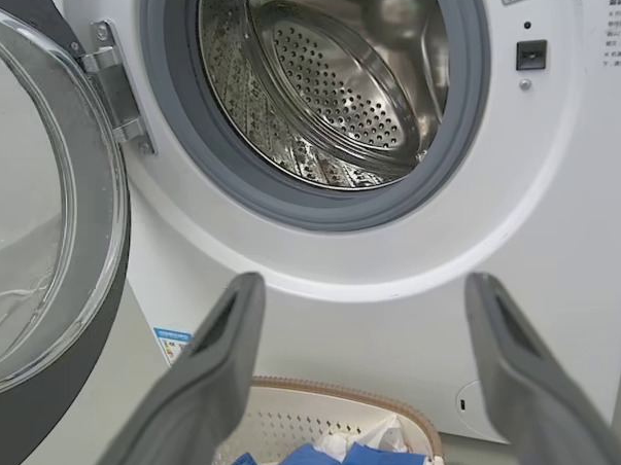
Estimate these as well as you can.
<question>What distance is pixel (422, 50) from the camera at?
Options: 217.9 centimetres | 76.7 centimetres | 129.3 centimetres</question>
<answer>76.7 centimetres</answer>
<question>Tell me the distance from the camera to pixel (333, 426).
Options: 58.7 centimetres | 139.4 centimetres | 38.1 centimetres | 90.4 centimetres</question>
<answer>58.7 centimetres</answer>
<question>So how far away from us is pixel (184, 409) in this picture?
Options: 12.0 centimetres | 7.9 centimetres</question>
<answer>7.9 centimetres</answer>
